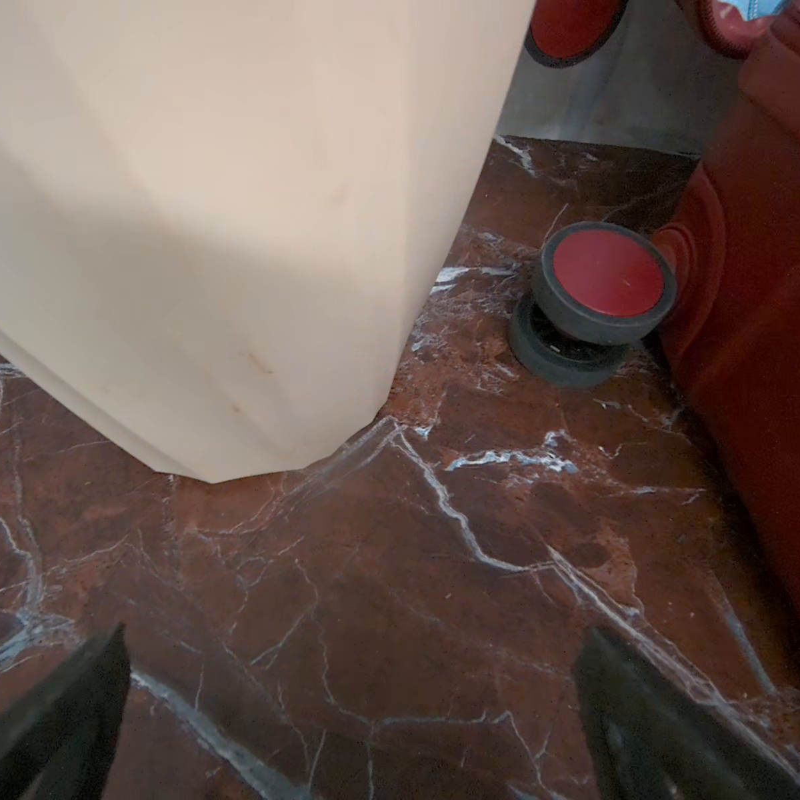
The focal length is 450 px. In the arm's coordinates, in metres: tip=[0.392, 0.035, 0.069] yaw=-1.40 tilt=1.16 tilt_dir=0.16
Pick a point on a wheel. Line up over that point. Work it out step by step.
Wheel: at (561, 359)
Going straight down, the gripper lands at: (350, 697)
Gap right in the picture ≈ 0.097 m
Gap up in the picture ≈ 0.120 m
Picture right, in the arm's axes = (cos(yaw), sin(yaw)) = (cos(-1.40), sin(-1.40)) = (0.170, -0.985)
Picture up, in the arm's axes = (-sin(yaw), cos(yaw)) = (0.985, 0.170)
Move = gap right * picture right + gap up * picture up = 0.097 * (0.170, -0.985) + 0.120 * (0.985, 0.170) = (0.135, -0.075) m
Target = tip + move = (0.392, 0.035) + (0.135, -0.075) = (0.527, -0.040) m
Distance to move = sqrt(0.135^2 + (-0.075)^2) = 0.154 m
Already lined up (within 0.02 m)? 0.154 >= 0.02, so no
